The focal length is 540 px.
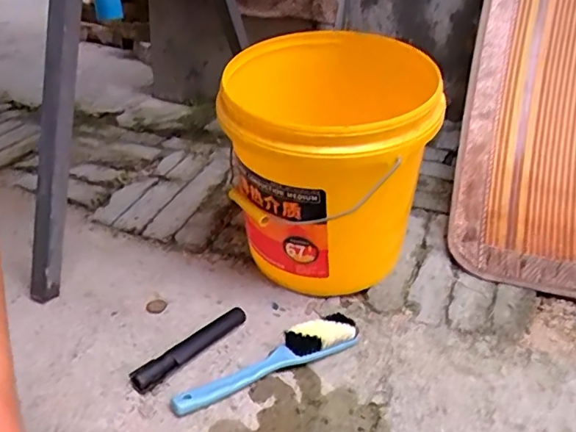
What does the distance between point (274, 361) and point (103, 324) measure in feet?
0.711

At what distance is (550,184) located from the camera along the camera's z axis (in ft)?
2.964

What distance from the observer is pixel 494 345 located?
655 millimetres

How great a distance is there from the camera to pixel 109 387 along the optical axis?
1.855 ft

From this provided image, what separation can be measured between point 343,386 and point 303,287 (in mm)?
174

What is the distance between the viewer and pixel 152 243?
2.689 ft

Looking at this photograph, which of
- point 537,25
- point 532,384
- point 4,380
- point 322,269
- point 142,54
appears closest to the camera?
point 4,380

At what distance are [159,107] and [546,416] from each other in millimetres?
992

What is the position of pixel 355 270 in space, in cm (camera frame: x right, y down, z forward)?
(8.9, 7.1, 70.8)

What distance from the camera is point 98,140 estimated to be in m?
1.081

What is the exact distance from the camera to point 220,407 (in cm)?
56.1

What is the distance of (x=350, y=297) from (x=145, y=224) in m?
0.349

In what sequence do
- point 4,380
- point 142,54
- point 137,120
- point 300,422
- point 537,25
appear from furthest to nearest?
point 142,54 > point 137,120 > point 537,25 > point 300,422 > point 4,380

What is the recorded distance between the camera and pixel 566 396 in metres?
0.597

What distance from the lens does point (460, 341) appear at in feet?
2.143

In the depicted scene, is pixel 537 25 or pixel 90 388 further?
pixel 537 25

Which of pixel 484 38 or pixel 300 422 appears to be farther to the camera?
pixel 484 38

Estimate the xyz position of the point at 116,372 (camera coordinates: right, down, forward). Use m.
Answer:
(-0.187, 0.170, 0.584)

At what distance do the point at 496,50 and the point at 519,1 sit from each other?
104mm

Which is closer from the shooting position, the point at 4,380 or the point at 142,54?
the point at 4,380

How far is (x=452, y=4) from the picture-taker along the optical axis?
1170 mm

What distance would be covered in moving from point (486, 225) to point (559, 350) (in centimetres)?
20.6

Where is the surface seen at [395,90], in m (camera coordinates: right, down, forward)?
(0.147, -0.171, 0.730)
